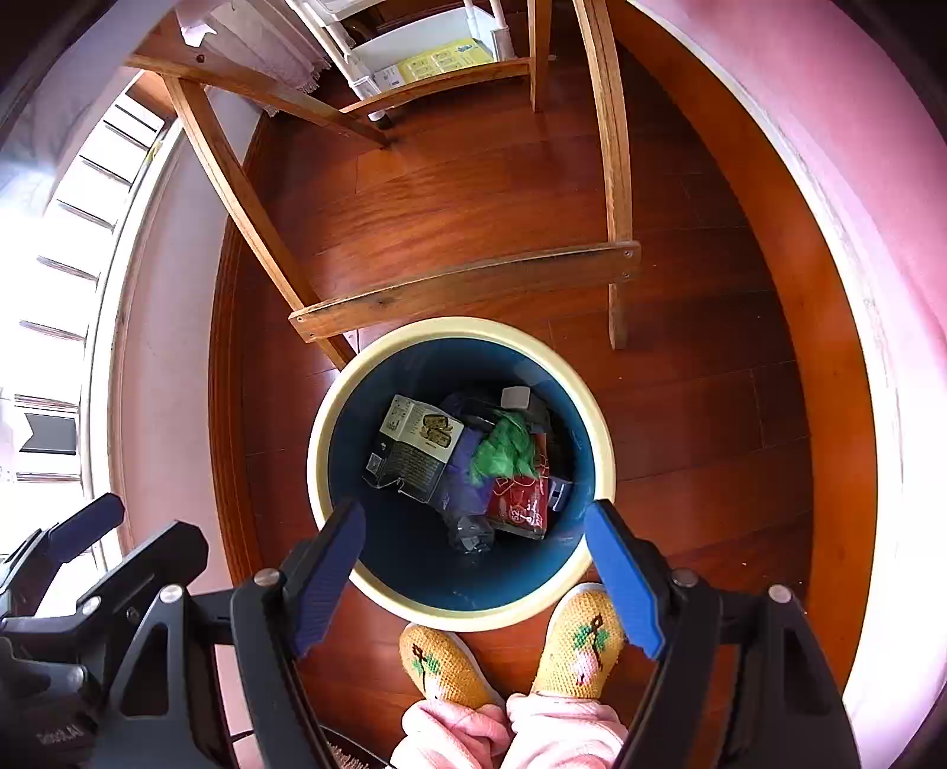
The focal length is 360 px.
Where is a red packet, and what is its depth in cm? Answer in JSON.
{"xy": [518, 500], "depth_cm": 37.3}
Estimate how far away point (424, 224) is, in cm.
57.6
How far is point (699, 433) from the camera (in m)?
0.426
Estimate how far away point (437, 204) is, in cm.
57.4
